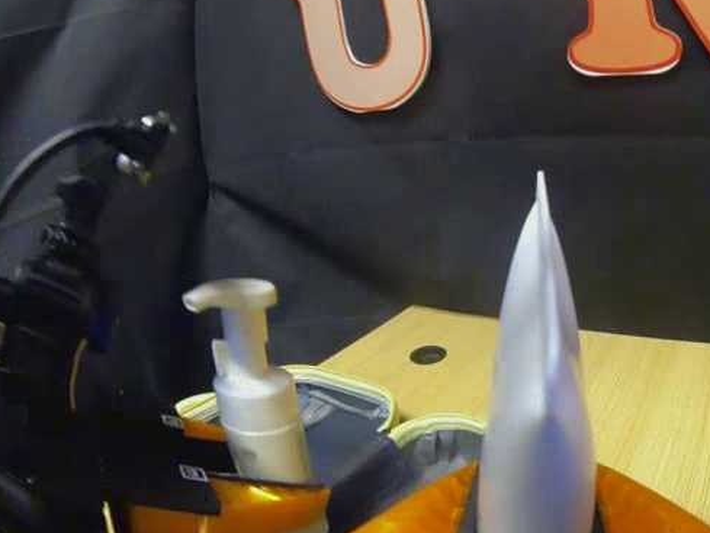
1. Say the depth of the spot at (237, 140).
89.0 centimetres
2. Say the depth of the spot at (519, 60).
45.3 centimetres
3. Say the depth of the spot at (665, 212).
42.1 centimetres
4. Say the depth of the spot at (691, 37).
30.9 centimetres
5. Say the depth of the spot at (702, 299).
44.1 centimetres
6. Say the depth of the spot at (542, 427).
7.7 centimetres
